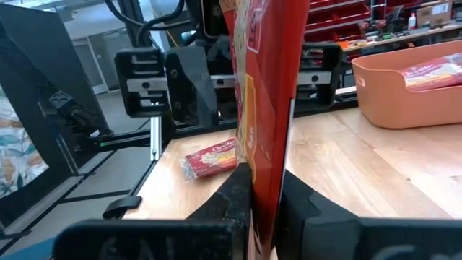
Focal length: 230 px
Prompt: Is the basket at (398, 108) closer to the right or left edge of the photo?
Response: Right.

Prompt: Suppose the image is cut in two down the middle and only the right piece is saved. Is the part of the basket at (398, 108) in the saved piece?
Response: Yes.

